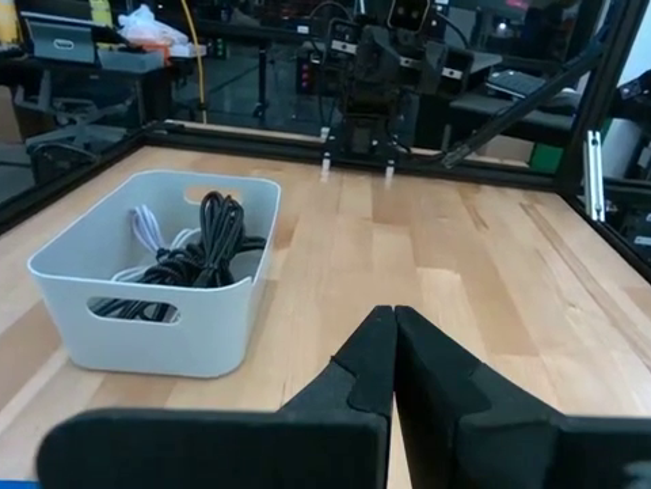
the bin at (172, 326) z-depth: 13 inches
Euclidean the point at (254, 25)–the bin at (172, 326): 113 inches
the point at (404, 188) or the point at (14, 174) in front: the point at (404, 188)
the point at (254, 25) observed depth: 110 inches
farther of the point at (34, 336) and the point at (16, 155): the point at (16, 155)
